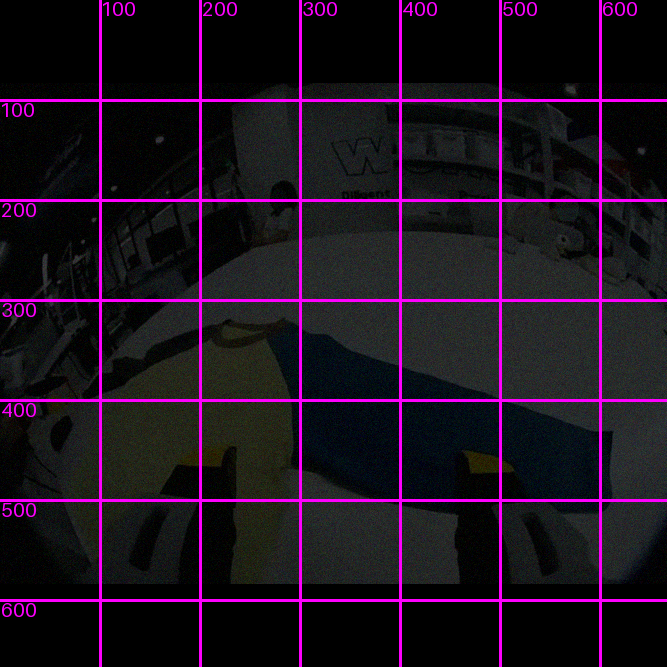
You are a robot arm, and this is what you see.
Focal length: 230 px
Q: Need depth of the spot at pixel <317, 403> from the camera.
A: 20.4 cm
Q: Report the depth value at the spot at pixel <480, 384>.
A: 19.1 cm
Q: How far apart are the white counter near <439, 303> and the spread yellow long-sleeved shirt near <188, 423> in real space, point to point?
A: 37.5 cm
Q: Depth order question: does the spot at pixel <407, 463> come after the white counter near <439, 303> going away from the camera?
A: no
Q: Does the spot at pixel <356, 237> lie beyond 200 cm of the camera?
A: no
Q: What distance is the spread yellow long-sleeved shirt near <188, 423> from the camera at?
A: 20.0 cm
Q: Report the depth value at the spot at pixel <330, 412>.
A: 19.5 cm
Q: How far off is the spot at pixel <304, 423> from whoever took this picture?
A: 18.7 cm
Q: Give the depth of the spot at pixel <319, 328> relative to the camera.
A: 31.9 cm
